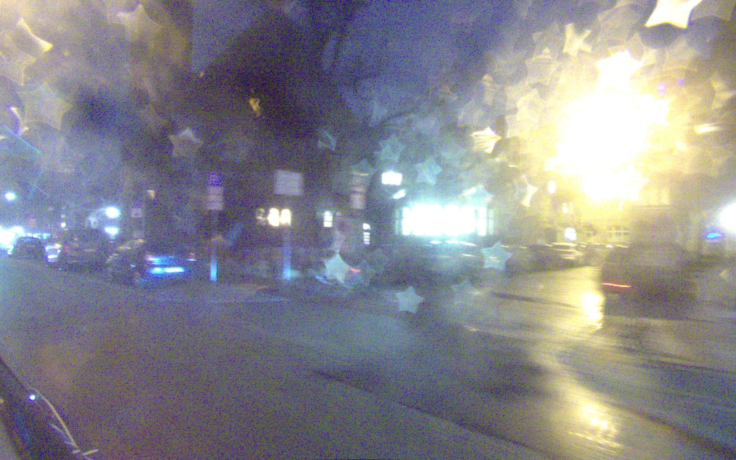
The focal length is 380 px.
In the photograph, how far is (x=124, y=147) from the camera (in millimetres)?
35219

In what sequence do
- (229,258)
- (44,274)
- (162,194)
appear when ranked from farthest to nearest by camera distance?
(162,194), (44,274), (229,258)

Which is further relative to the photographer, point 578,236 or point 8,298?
point 578,236

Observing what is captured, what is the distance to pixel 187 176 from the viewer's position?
29.0 meters

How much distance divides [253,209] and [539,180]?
34.0 m

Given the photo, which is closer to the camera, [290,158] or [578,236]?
[290,158]

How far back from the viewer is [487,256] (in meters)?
14.8

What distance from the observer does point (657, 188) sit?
41.3m

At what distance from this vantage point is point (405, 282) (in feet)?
45.8

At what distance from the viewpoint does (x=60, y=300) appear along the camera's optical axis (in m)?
9.29

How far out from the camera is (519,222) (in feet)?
145

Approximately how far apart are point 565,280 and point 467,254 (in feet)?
16.6

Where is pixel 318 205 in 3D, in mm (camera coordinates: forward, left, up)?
(18710, 2151, 1088)

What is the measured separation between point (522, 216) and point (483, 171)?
7.22 metres

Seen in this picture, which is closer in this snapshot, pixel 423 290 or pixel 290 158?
pixel 423 290

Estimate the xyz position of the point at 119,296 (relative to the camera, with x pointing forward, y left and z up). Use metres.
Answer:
(9.71, 6.18, -1.68)

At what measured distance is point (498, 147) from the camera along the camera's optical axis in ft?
157

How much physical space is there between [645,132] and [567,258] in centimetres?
2938

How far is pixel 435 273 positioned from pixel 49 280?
549 inches

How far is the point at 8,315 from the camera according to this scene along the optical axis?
7548 millimetres

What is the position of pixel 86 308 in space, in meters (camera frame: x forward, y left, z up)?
(8.31, 6.00, -1.68)

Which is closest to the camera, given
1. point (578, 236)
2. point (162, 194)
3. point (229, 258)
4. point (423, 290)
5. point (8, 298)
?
point (8, 298)

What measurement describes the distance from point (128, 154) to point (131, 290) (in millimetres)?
25665
